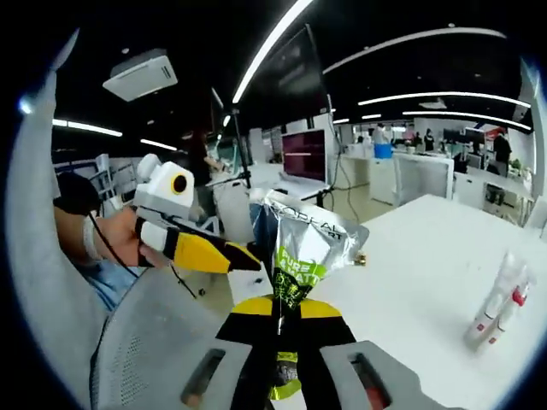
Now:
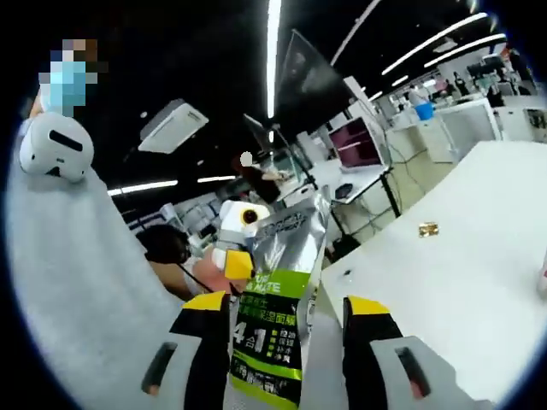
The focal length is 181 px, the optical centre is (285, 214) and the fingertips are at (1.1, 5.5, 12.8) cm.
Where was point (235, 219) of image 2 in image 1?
[165, 183]
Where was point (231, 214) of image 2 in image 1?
[162, 177]
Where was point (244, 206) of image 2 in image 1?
[178, 170]
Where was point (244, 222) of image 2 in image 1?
[173, 189]
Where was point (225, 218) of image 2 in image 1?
[154, 180]
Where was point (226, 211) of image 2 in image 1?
[158, 173]
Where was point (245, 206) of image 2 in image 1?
[179, 170]
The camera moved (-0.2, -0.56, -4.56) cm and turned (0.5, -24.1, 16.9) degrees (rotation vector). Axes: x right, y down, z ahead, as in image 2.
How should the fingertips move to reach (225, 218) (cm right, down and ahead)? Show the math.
Match in image 1: (154, 180)
Lens distortion: too large to triangulate
Estimated depth ~ 25.4 cm
Right of the camera ~ -8.7 cm
Down from the camera ~ 0.6 cm
From the fingertips = (right, down, depth) - fingertips = (-8.7, 0.6, 25.4) - (1.1, 5.5, 12.8) = (-9.8, -4.9, 12.6) cm
Would closing now pinch that exact spot? no
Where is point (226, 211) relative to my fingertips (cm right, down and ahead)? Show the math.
Match in image 1: (158, 173)
Lens distortion: too large to triangulate
Estimated depth ~ 26.7 cm
Right of the camera ~ -8.9 cm
Down from the camera ~ -0.5 cm
From the fingertips = (right, down, depth) - fingertips = (-8.9, -0.5, 26.7) - (1.1, 5.5, 12.8) = (-10.0, -6.0, 13.9) cm
Would closing now pinch that exact spot? no
